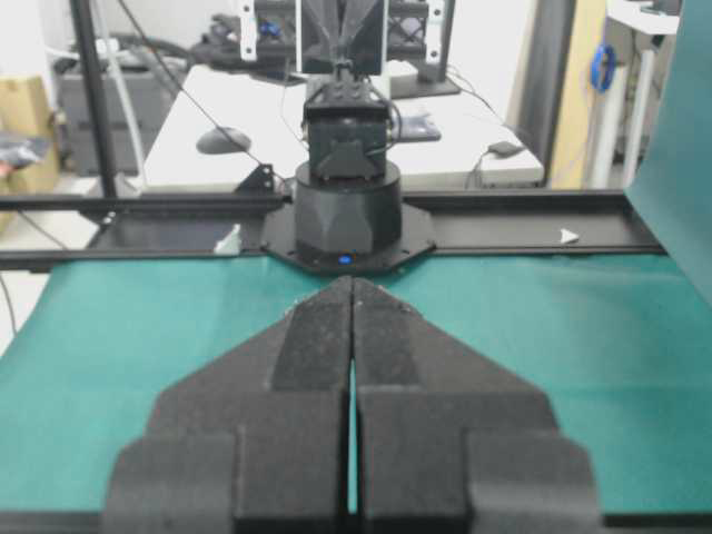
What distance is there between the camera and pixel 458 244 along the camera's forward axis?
2.813ft

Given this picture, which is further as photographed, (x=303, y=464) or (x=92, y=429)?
(x=92, y=429)

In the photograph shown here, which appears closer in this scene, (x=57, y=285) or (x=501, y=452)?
(x=501, y=452)

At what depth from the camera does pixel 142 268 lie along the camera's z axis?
801 millimetres

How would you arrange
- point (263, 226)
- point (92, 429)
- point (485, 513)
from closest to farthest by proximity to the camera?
point (485, 513), point (92, 429), point (263, 226)

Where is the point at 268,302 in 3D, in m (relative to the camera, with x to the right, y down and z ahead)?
(-0.084, 0.025, 0.737)

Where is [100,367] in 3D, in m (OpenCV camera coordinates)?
(-0.222, 0.080, 0.638)

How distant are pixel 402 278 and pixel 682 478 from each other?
353mm

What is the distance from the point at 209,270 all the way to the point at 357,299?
678 mm

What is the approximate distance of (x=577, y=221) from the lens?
0.909m

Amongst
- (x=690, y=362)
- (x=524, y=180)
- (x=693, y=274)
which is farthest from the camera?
(x=524, y=180)

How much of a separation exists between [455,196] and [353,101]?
11.10 inches

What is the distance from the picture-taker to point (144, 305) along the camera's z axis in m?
0.733

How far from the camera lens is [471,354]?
4.31 inches

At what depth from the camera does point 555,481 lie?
79 millimetres

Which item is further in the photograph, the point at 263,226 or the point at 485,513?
the point at 263,226

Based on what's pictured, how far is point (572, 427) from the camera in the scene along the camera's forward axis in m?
0.569

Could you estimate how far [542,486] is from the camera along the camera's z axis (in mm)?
79

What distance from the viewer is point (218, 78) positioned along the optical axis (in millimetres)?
1581

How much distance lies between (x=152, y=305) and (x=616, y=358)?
450 millimetres

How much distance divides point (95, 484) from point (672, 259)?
644mm

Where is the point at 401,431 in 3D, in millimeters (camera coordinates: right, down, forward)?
(6, 19, 90)

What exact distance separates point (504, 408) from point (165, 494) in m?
0.042
